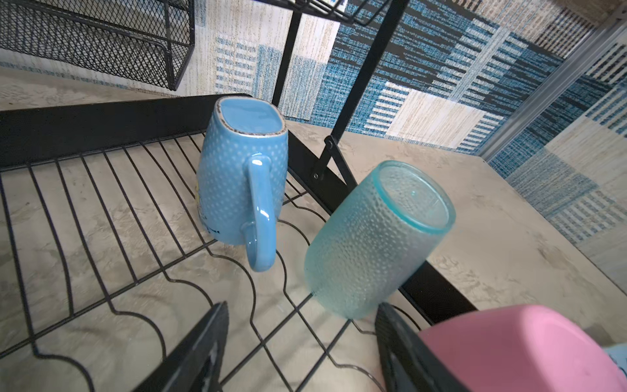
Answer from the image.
Operator: Find the depth of point column 281, row 13. Report lengths in mm. Number only.
Robot: 350
Operator: Depth to point column 169, row 278, please. Report lengths in mm. Number only.
Robot: 173
Operator: Does point column 366, row 254 lie farther from the camera than point column 237, row 208? Reply YES or NO.
Robot: NO.
Operator: closest to cam between point column 266, row 42 and point column 424, row 135?
Robot: point column 266, row 42
Operator: Compute the depth of point column 399, row 43 in camera coordinates. Report lengths in mm. Number only.
Robot: 413
